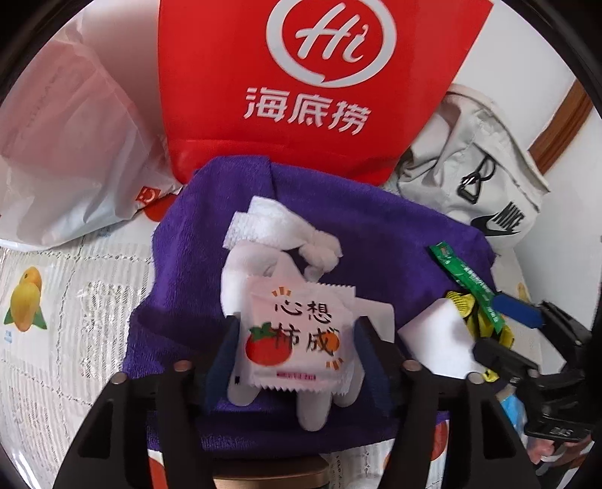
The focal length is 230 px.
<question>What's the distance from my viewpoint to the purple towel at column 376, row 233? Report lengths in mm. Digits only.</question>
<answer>221</answer>
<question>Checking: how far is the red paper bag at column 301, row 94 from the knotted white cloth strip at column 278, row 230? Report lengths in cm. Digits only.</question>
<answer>10.4</answer>
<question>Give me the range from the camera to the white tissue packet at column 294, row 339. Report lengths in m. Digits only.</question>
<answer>0.113</answer>
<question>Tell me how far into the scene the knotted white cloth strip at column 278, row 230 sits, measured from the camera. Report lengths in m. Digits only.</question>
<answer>0.172</answer>
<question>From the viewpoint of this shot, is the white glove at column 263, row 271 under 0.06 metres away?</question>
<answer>no</answer>
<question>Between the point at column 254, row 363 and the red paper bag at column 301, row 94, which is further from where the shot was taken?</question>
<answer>red paper bag at column 301, row 94</answer>
